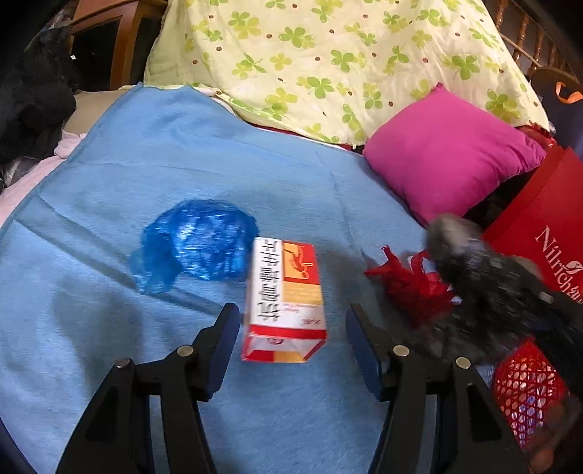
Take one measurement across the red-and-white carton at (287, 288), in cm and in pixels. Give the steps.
Real size ≈ 8.7 cm
Edge pixels: (283, 362), (291, 241)
Size in the image = √((291 - 283)² + (362 - 241)²) = 121 px
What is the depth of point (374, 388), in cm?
6.5
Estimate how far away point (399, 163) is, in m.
0.43
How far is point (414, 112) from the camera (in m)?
0.42
